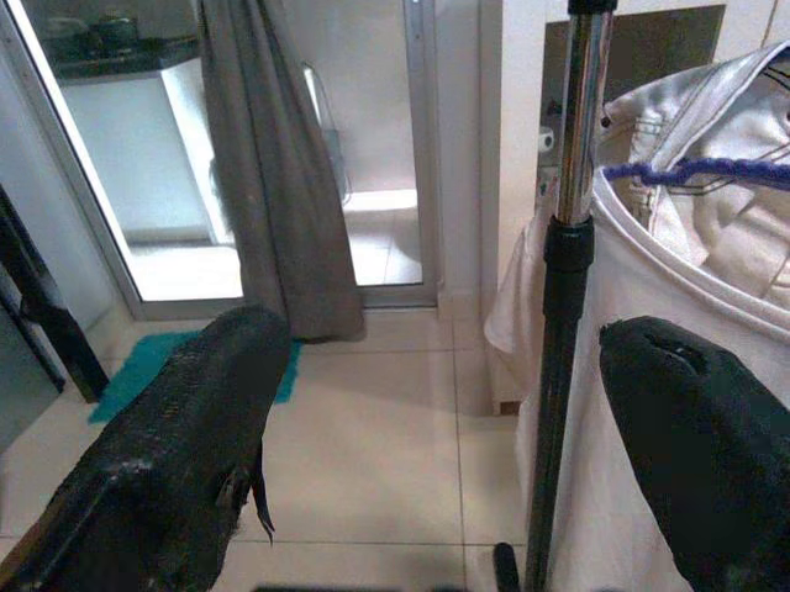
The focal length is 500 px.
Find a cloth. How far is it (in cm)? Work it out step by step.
Location: (280, 200)
Opposite edges: (219, 181), (329, 156)
Apparent span = √((329 - 219)² + (181 - 156)²) = 113 px
Real span ≈ 24.6 cm
Distance from the camera = focal length · real span / apparent span = 500 · 24.6 / 113 = 108.8 cm
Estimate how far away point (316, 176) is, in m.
1.05
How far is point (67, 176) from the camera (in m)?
1.32
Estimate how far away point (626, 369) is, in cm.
9.1
